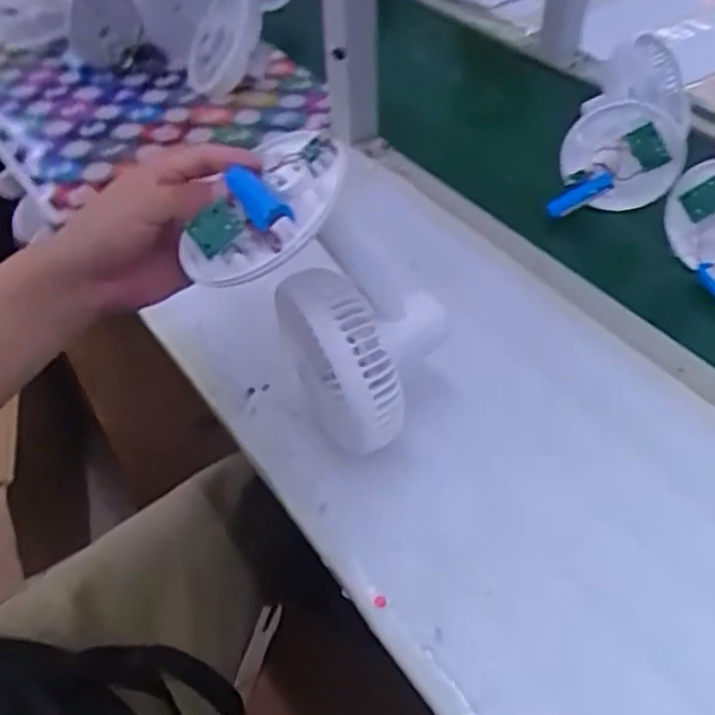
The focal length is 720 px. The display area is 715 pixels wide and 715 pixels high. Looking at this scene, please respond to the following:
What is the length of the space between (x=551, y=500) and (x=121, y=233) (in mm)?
340

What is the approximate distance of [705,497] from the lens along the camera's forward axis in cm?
49.5

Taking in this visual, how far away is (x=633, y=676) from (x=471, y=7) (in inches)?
43.09

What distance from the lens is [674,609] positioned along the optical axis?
0.445 metres

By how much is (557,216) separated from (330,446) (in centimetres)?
39.2

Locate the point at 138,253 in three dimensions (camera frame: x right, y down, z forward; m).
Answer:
(-0.139, -0.066, 0.462)

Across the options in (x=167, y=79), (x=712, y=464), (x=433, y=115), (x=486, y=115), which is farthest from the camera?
(x=433, y=115)

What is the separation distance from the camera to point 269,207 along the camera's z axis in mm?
397

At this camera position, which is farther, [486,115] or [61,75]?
[486,115]

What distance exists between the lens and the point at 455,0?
1243 mm

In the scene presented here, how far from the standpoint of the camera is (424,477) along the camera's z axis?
1.699 ft

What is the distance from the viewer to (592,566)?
475mm

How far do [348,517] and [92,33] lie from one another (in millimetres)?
842

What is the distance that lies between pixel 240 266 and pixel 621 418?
0.327 m

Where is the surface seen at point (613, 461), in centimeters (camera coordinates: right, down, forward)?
(19.1, 7.7, 53.7)

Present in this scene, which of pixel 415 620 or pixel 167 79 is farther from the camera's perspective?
pixel 167 79

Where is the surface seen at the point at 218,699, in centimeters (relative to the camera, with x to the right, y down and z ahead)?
(-11.8, 29.1, 61.4)

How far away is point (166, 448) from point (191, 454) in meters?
0.047

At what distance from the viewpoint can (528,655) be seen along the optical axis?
430mm

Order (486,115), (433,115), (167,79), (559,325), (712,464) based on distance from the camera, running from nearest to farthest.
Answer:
(712,464), (559,325), (167,79), (486,115), (433,115)

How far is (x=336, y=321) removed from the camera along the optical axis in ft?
1.458

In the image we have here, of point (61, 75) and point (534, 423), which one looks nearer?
point (534, 423)

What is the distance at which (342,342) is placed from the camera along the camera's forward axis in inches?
17.55
